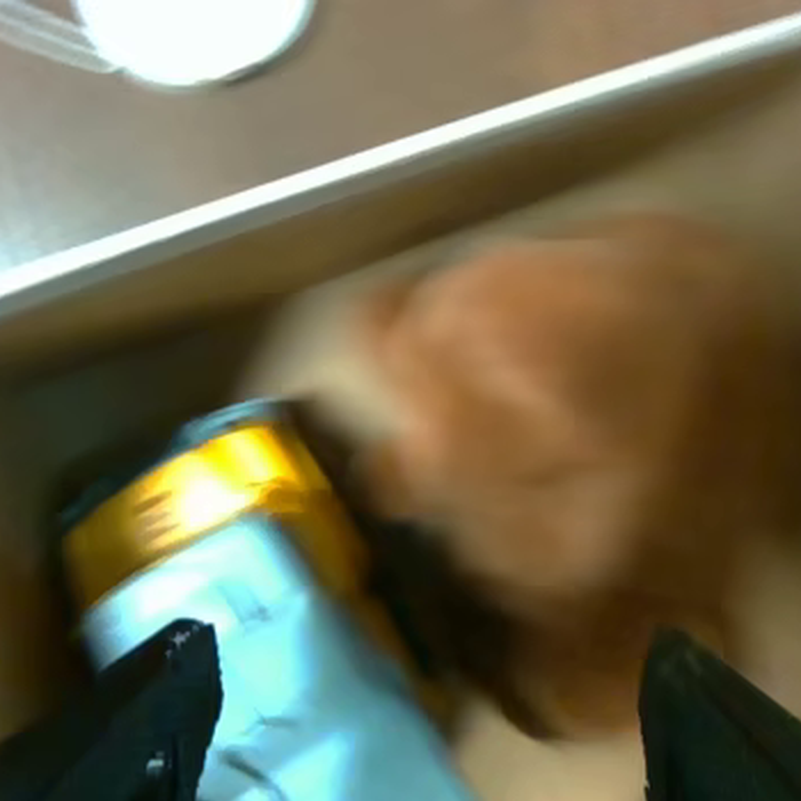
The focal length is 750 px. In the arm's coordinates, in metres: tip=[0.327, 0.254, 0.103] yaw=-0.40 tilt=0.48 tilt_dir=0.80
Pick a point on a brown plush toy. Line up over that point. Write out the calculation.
Brown plush toy: pixel (577, 355)
Where the gripper would land: (347, 538)
Offset right in the image ≈ 0.034 m
Offset up in the image ≈ 0.045 m
Image right, in the arm's axes = (cos(yaw), sin(yaw)) = (cos(-0.40), sin(-0.40)) = (0.921, -0.389)
Image up, in the arm's axes = (-sin(yaw), cos(yaw)) = (0.389, 0.921)
Move = offset right × image right + offset up × image up = 0.034 × (0.921, -0.389) + 0.045 × (0.389, 0.921) = (0.049, 0.028) m
Goal = tip + move = (0.327, 0.254) + (0.049, 0.028) = (0.376, 0.282) m
Distance to move = √(0.049² + 0.028²) = 0.056 m
Already lined up (within 0.02 m)? 0.056 ≥ 0.02, so no
